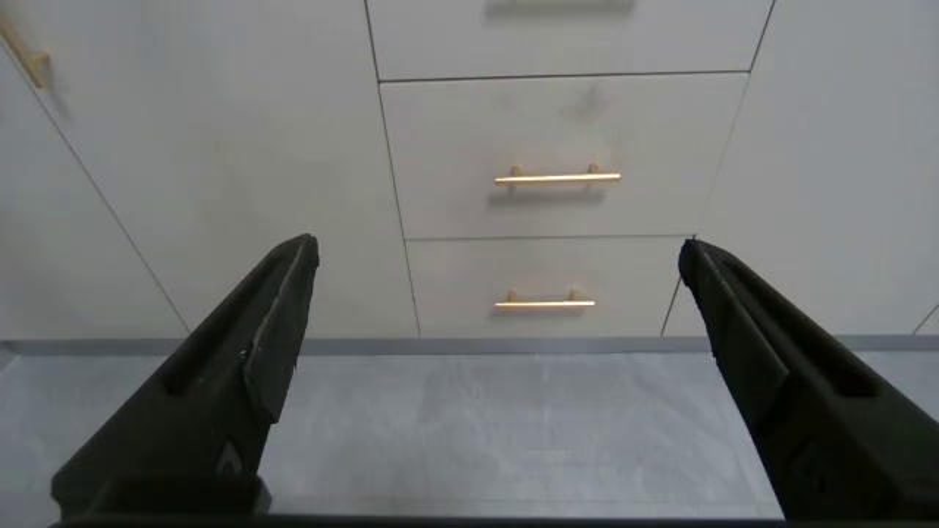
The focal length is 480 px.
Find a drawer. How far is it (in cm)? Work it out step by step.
Pixel: (640, 125)
Endpoints: (394, 162), (721, 153)
Size in the image = √((721 - 394)² + (162 - 153)²) = 327 px
Real size ≈ 41.9 cm
Distance = focal length · real size / size in the image = 480 · 41.9 / 327 = 61.5 cm
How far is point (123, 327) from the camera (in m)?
0.82
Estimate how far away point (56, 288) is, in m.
0.76
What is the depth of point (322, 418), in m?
0.83
